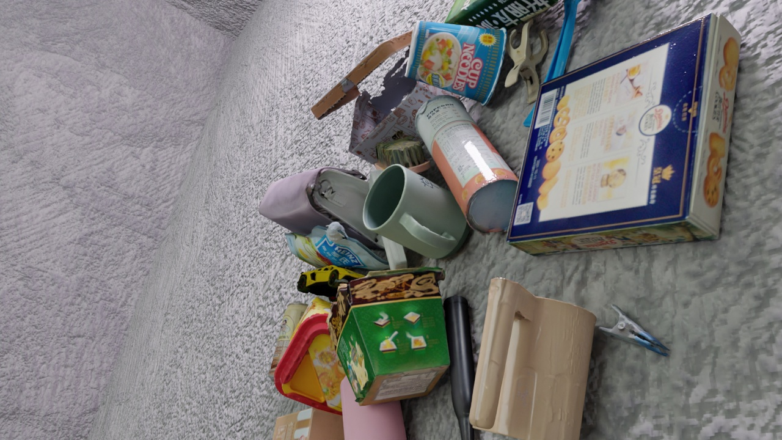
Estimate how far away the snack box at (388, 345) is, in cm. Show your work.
Endpoints: (388, 270), (388, 402)
Actual span ≈ 13.8 cm
Span in pixels = 402 − 270 = 132 px
Focal length ≈ 560 px
Depth = focal length × actual span ÷ span in pixels = 560 × 13.8 ÷ 132 = 58.5 cm
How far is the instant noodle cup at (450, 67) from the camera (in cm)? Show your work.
Endpoints: (409, 50), (501, 66)
Actual span ≈ 11.8 cm
Span in pixels = √((501 − 409)² + (66 − 50)²) = 93 px
Depth = focal length × actual span ÷ span in pixels = 560 × 11.8 ÷ 93 = 71.1 cm
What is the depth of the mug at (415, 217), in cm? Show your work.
Endpoints: (369, 189), (466, 238)
Actual span ≈ 12.5 cm
Span in pixels = √((466 − 369)² + (238 − 189)²) = 109 px
Depth = focal length × actual span ÷ span in pixels = 560 × 12.5 ÷ 109 = 64.2 cm
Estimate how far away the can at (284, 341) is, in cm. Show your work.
Endpoints: (302, 303), (269, 376)
Actual span ≈ 12.2 cm
Span in pixels = √((302 − 269)² + (376 − 303)²) = 80 px
Depth = focal length × actual span ÷ span in pixels = 560 × 12.2 ÷ 80 = 85.4 cm
